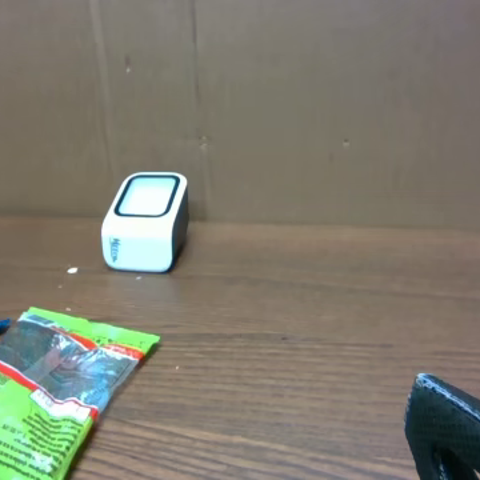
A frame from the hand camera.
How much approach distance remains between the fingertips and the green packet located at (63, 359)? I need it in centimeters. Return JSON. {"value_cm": 21.8}
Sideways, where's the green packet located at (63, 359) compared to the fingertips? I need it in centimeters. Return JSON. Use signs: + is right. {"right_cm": -11.3}
